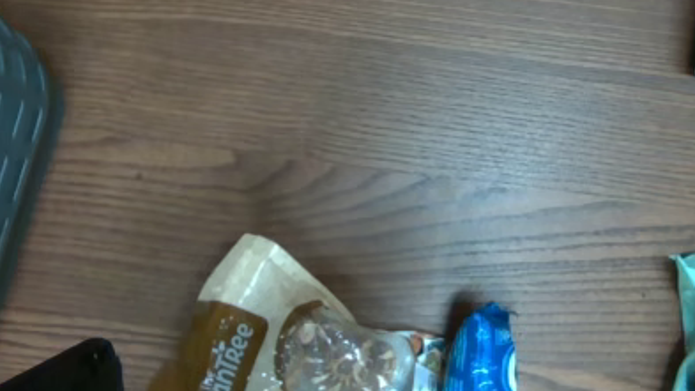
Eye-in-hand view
Prompt: Does the point at (x=32, y=158) lie beyond 500mm of the camera? Yes or no?
Response: No

Prompt: What distance is the point at (x=404, y=115) from the camera at?
Response: 397mm

Prompt: Does the point at (x=135, y=333) lie beyond 900mm of the camera? Yes or no?
Response: No

